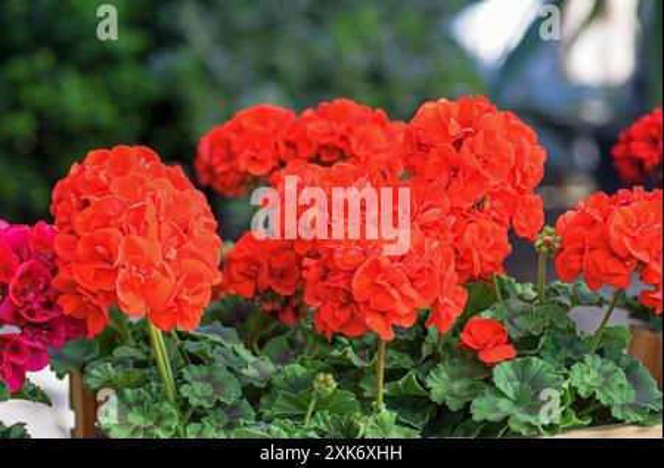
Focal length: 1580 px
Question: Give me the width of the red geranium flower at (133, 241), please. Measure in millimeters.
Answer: 101 millimeters

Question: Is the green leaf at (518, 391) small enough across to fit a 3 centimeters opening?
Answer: no

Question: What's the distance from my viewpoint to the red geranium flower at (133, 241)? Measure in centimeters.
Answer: 91.6 centimeters

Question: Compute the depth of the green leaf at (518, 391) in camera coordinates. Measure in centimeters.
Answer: 102.5 centimeters

